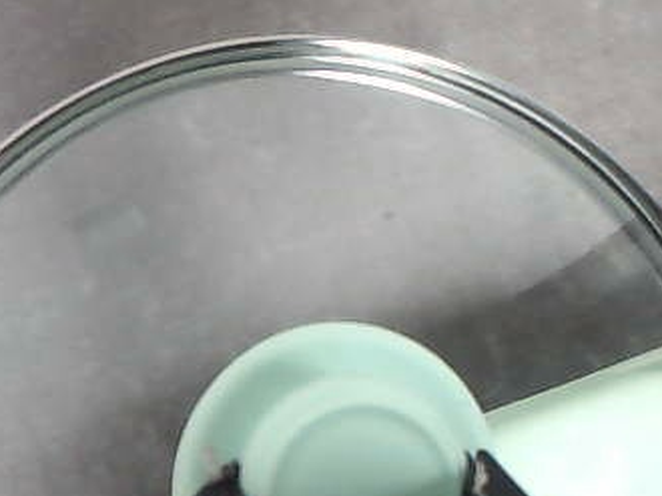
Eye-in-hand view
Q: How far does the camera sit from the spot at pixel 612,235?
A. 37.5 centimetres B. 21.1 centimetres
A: A.
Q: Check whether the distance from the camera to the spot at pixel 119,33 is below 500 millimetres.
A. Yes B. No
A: A.
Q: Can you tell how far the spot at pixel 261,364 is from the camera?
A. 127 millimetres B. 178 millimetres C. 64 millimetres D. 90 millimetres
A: A.
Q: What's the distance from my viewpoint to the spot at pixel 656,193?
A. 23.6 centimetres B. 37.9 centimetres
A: B.
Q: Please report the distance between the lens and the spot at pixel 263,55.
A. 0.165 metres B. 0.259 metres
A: A.
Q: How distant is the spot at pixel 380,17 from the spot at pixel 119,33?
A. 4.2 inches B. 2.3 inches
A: A.
